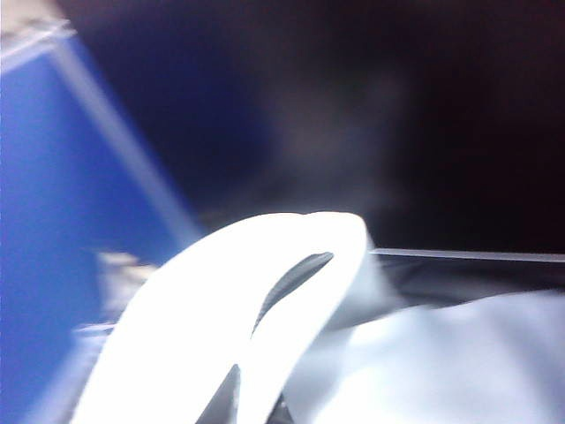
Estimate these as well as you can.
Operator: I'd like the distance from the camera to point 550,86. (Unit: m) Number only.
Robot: 0.236
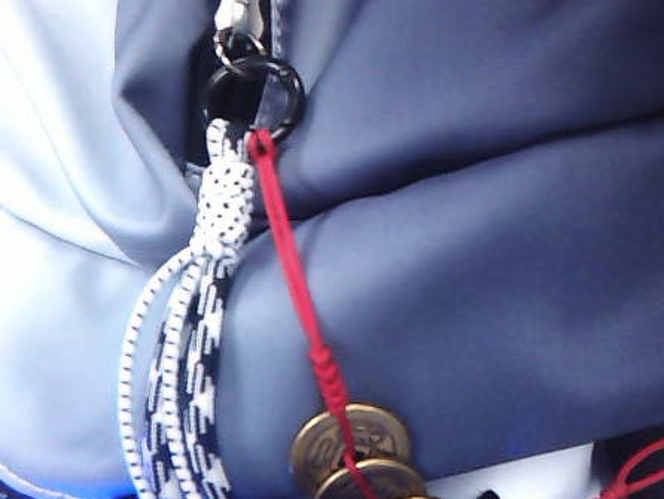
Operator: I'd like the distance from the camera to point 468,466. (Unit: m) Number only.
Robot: 0.138
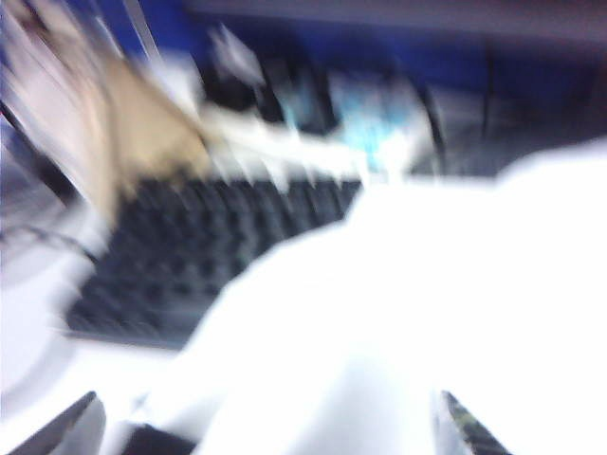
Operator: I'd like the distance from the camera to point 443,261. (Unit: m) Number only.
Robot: 0.186
